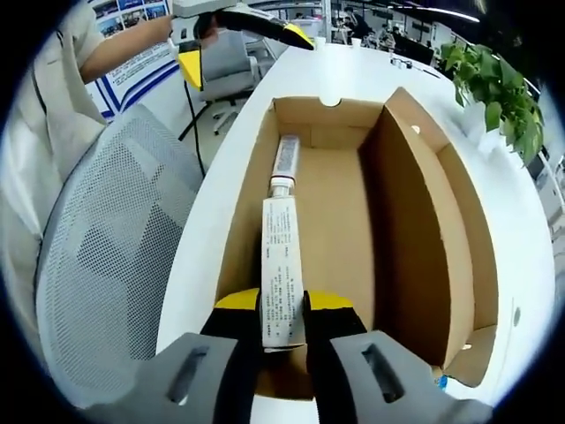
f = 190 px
Q1. Need to know the nearer one: the point at x=351, y=223 or the point at x=174, y=74. Tell me briefly.
A1. The point at x=351, y=223 is nearer.

Q2. How far from the point at x=296, y=271 is the point at x=333, y=309? Tell me briefly.
A2. They're about 41 millimeters apart.

Q3. Depth to the point at x=291, y=97, please. Tell me briefly.
A3. Maybe 209 millimeters.

